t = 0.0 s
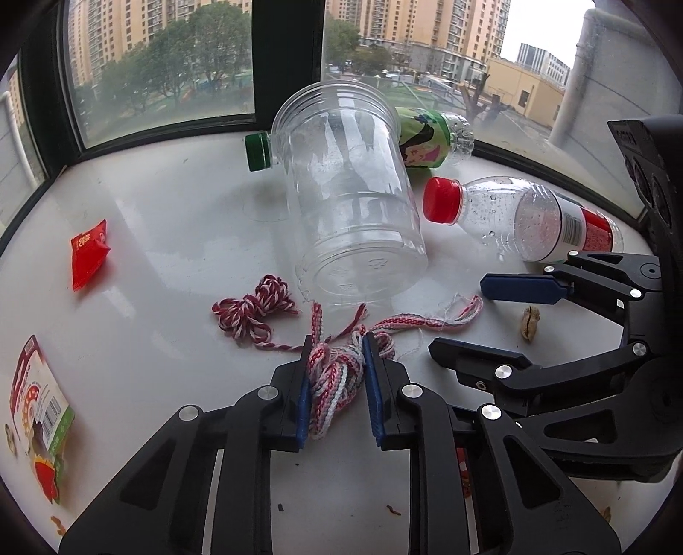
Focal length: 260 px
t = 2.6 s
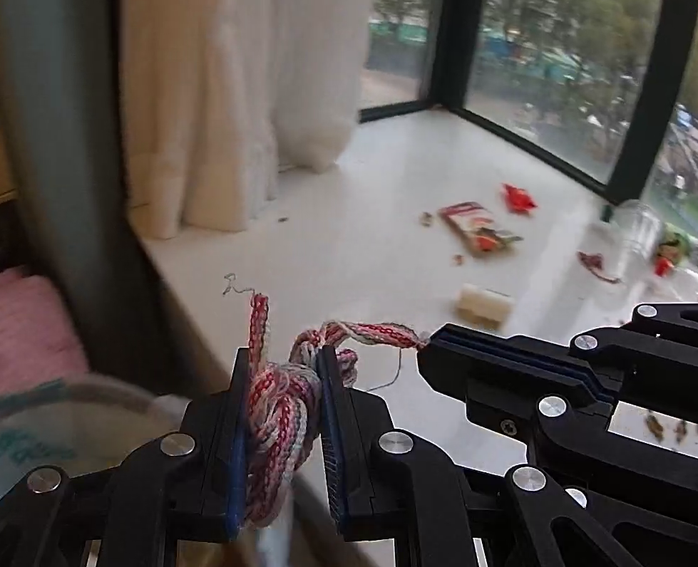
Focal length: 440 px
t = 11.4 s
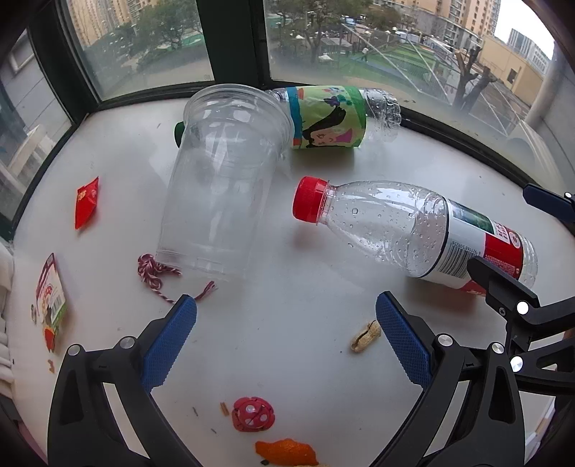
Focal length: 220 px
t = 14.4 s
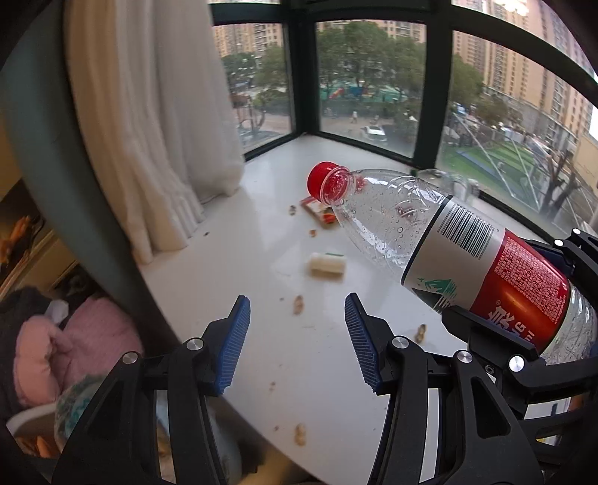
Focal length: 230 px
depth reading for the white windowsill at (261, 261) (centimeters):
44.0
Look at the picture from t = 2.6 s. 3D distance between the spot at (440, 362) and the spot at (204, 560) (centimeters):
24.0
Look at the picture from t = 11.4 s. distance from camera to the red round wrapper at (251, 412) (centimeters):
11.0
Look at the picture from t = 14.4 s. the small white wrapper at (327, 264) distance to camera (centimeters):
39.7
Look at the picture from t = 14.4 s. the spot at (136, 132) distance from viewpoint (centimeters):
29.9
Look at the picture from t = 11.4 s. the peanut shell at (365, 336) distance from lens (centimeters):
13.3
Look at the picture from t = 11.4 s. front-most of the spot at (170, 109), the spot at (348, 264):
spot at (348, 264)
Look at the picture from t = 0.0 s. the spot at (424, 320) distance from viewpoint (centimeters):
14.1
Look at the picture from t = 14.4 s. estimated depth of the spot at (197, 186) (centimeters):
54.4
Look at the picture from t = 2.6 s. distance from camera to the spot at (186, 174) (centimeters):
51.2
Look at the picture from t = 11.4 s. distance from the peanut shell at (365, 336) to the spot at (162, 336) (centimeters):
12.4
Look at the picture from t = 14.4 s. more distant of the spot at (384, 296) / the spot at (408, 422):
spot at (384, 296)
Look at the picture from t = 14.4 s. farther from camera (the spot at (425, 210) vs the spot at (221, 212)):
spot at (221, 212)
